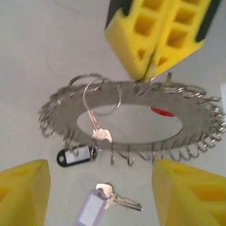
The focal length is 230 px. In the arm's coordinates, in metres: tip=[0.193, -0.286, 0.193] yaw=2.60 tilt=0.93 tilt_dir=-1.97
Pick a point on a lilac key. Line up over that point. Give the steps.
Lilac key: pixel (96, 207)
Where the gripper would land: (132, 189)
Error right in the picture ≈ -0.041 m
Error up in the picture ≈ -0.018 m
Picture right, in the arm's axes = (cos(yaw), sin(yaw)) = (cos(2.60), sin(2.60)) = (-0.857, 0.516)
Picture up, in the arm's axes = (-sin(yaw), cos(yaw)) = (-0.516, -0.857)
Move = error right × picture right + error up × picture up = -0.041 × (-0.857, 0.516) + (-0.018) × (-0.516, -0.857) = (0.044, -0.006) m
Target = tip + move = (0.193, -0.286) + (0.044, -0.006) = (0.237, -0.292) m
Length of the move = √(0.044² + (-0.006)²) = 0.044 m
Lined up before the move (within 0.02 m)? 0.044 ≥ 0.02, so no
